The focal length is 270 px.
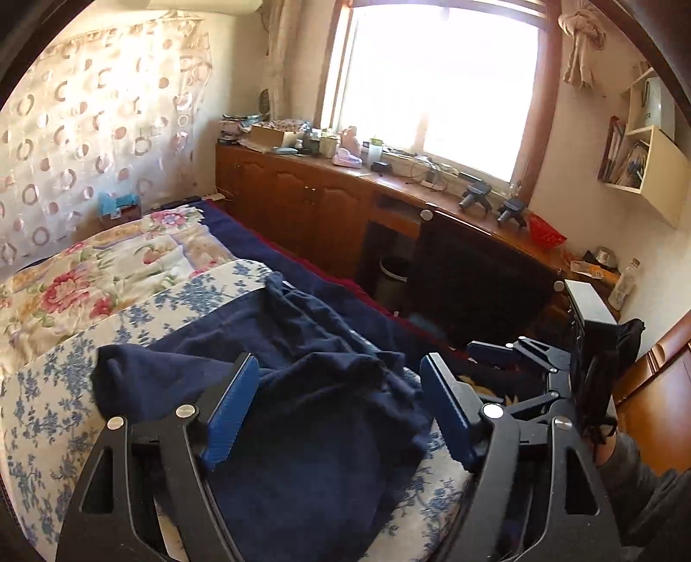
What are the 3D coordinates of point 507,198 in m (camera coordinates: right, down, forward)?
(0.893, -0.497, 1.156)

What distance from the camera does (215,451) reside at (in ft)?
0.207

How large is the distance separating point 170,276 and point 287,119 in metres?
1.644

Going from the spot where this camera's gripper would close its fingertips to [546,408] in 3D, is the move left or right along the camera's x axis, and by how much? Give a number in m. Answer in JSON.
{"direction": "right", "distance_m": 0.137}

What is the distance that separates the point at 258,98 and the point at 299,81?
1.583 feet

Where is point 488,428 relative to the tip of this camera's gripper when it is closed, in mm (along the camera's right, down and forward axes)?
(46, 7, -66)

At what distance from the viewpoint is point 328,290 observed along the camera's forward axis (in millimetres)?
846

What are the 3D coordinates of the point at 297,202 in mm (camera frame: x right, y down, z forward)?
(-256, -543, 1539)

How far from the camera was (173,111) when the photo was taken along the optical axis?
4.270 feet

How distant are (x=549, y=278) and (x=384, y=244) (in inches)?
40.51

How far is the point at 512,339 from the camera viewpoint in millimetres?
711

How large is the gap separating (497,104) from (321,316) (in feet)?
5.183

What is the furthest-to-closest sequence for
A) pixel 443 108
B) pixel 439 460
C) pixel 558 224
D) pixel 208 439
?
1. pixel 443 108
2. pixel 558 224
3. pixel 439 460
4. pixel 208 439

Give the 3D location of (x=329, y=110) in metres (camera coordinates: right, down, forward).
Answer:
(-0.073, -1.324, 1.621)

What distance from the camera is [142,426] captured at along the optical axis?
0.061 meters

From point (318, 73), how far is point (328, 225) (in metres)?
1.214

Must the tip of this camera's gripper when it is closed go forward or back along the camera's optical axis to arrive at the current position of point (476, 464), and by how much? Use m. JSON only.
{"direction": "back", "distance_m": 0.074}

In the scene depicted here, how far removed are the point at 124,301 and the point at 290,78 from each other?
196.8 cm

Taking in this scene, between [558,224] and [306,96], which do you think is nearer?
[558,224]

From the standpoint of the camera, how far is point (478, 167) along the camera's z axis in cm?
130.0

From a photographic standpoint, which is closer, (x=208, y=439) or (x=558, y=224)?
(x=208, y=439)

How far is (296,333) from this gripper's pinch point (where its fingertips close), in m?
0.175

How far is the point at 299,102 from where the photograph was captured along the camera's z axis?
165.9 cm

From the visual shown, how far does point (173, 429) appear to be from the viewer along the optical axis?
0.060 meters

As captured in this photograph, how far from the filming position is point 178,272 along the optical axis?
2.576ft

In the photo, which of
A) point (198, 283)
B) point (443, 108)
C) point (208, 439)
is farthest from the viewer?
point (443, 108)

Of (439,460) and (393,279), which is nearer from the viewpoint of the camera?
(439,460)
